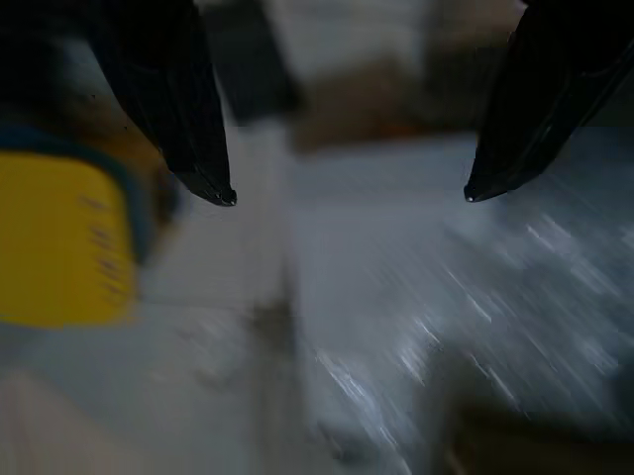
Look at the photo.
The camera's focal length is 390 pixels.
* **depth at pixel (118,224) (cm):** 45.7
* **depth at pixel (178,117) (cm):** 7.5
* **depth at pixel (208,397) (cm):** 90.8
